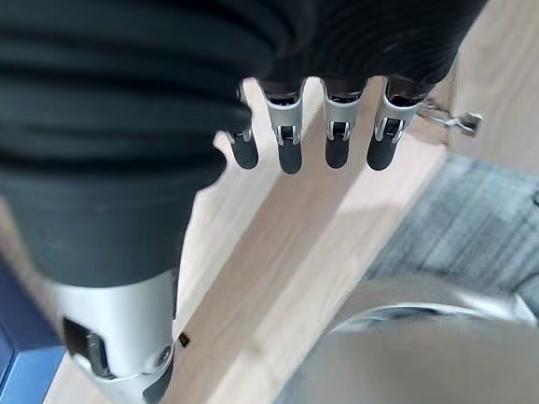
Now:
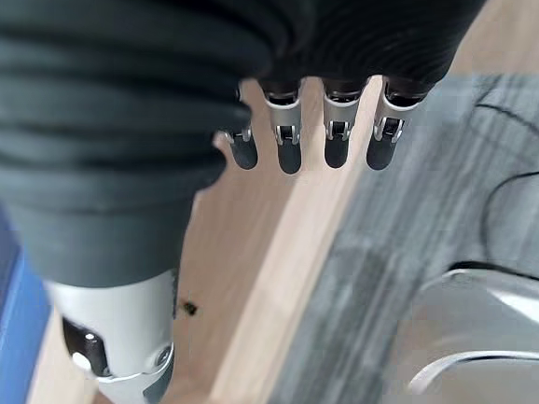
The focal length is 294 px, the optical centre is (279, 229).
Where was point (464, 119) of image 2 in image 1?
[519, 217]
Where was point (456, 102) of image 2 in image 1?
[511, 197]
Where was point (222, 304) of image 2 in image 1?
[214, 346]
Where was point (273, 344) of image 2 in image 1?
[258, 399]
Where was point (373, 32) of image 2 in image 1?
on the gripper
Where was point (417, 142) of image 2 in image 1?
[457, 226]
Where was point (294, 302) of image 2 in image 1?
[287, 365]
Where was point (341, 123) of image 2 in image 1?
on the gripper
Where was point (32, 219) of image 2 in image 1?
on the gripper
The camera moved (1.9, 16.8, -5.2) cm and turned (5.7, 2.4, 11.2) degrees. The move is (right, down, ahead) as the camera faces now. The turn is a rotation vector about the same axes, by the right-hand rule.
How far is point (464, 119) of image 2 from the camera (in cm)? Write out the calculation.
In image 1: (519, 217)
Lens distortion: small
Without the rotation = (519, 217) rotated by (-5.7, -2.4, -11.2) degrees = (494, 203)
Disparity in y = 203 − 119 = 84 px
Pixels from centre = 203 − 229 = -26 px
Depth = (focal length × move down − pixels from centre × move ahead) ÷ disparity = (294 × 16.8 − (-26) × (-5.2)) ÷ 84 = (4939.2 − 135.2) ÷ 84 = 4804 ÷ 84 = 57.2 cm
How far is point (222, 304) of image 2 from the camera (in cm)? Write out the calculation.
In image 1: (214, 346)
Lens distortion: small
Without the rotation = (214, 346) rotated by (-5.7, -2.4, -11.2) degrees = (226, 395)
Disparity in y = 395 − 304 = 91 px
Pixels from centre = 395 − 229 = 166 px
Depth = (focal length × move down − pixels from centre × move ahead) ÷ disparity = (294 × 16.8 − 166 × (-5.2)) ÷ 91 = (4939.2 − (-863.2)) ÷ 91 = 5802.4 ÷ 91 = 63.8 cm
